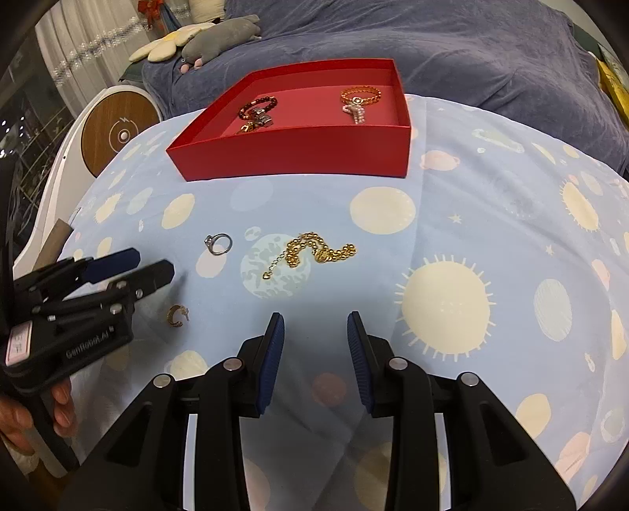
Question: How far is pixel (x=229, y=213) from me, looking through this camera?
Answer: Depth: 20.1 cm.

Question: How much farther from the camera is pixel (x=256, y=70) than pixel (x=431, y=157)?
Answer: Depth difference is 47.6 cm.

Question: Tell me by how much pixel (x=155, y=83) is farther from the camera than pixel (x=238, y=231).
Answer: 57.0 cm.

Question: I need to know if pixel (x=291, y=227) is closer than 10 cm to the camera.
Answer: No.

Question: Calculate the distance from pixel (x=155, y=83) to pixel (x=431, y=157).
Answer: That's roughly 128.7 cm.

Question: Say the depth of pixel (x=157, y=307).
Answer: 16.4 cm or so.

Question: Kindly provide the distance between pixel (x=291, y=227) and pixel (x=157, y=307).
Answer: I get 12.9 cm.

